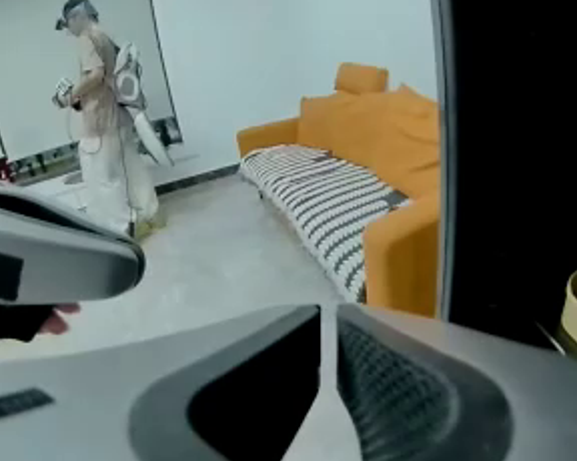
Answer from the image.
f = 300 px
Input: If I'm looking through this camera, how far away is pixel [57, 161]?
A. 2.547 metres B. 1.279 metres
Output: A
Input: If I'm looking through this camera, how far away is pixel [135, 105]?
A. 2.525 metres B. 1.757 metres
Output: B
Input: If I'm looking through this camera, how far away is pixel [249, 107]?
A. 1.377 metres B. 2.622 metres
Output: B
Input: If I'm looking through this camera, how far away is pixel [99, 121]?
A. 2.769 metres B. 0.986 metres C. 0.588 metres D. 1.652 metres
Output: D
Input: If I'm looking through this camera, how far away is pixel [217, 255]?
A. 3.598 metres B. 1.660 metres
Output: B
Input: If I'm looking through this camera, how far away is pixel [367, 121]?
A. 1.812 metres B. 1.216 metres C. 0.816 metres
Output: B
